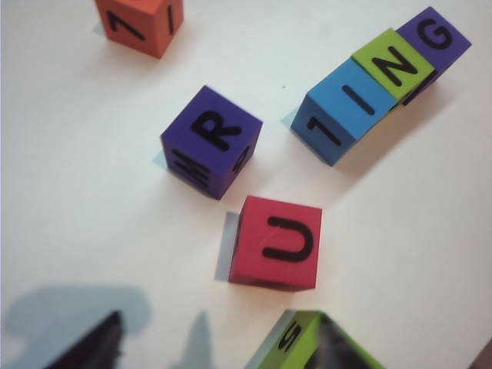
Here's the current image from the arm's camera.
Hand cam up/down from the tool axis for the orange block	up
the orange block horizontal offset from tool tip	left by 80 mm
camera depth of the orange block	274 mm
